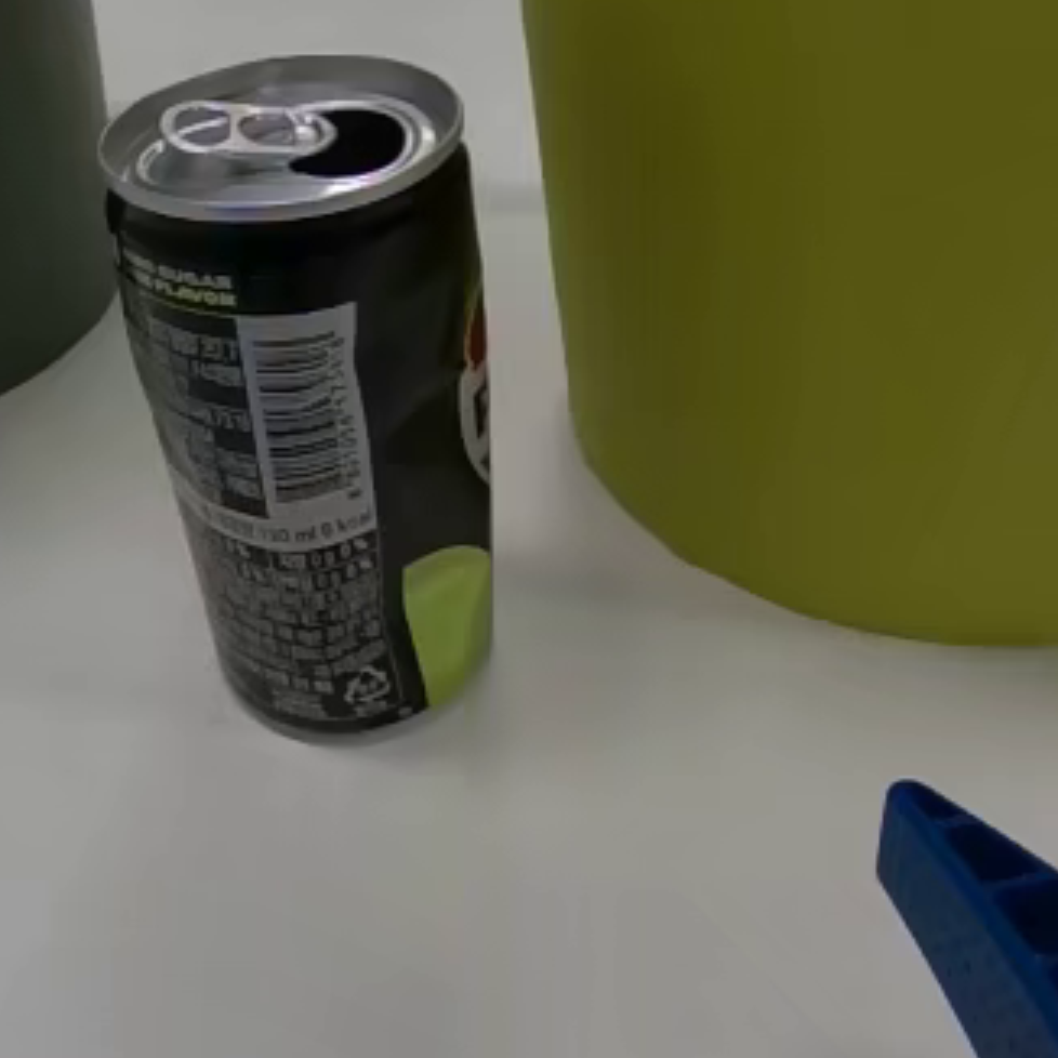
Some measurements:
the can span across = 5cm
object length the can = 11cm
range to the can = 17cm
